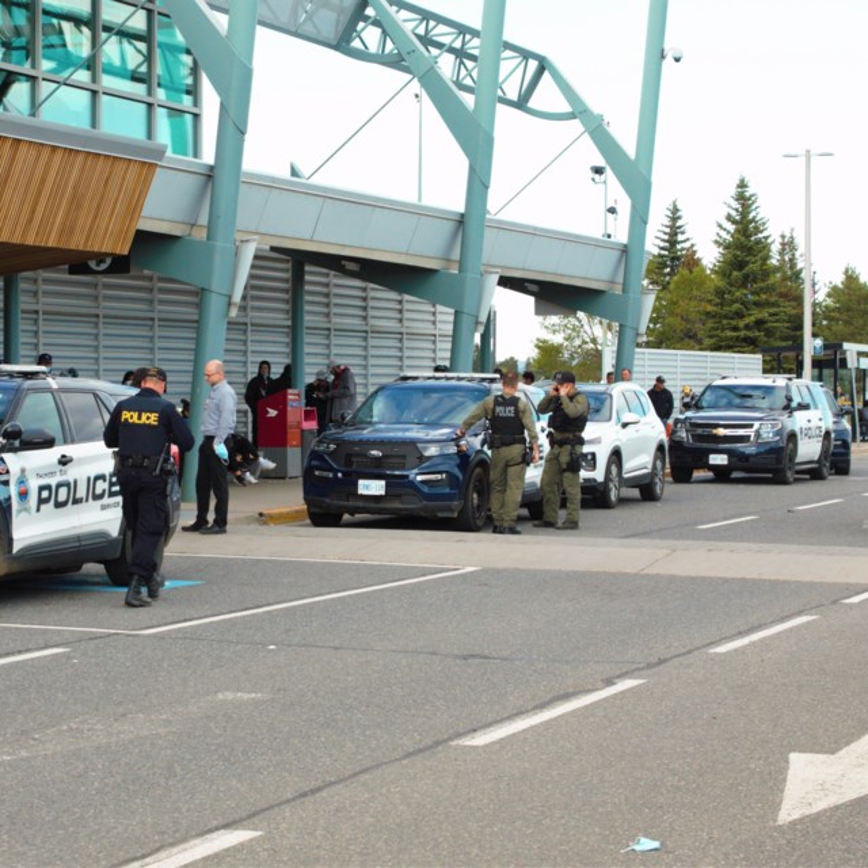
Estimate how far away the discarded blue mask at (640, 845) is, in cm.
599.2
